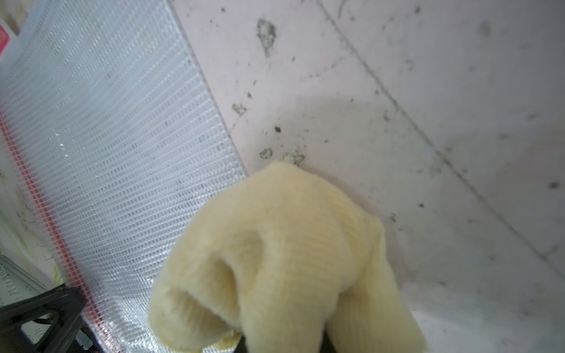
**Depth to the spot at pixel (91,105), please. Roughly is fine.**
12 cm

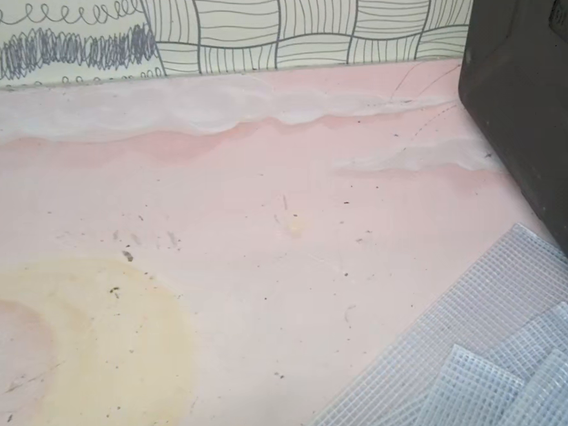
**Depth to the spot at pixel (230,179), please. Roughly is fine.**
31 cm

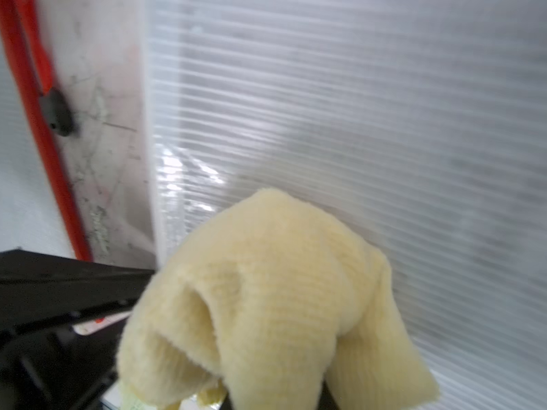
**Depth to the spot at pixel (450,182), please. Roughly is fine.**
6 cm

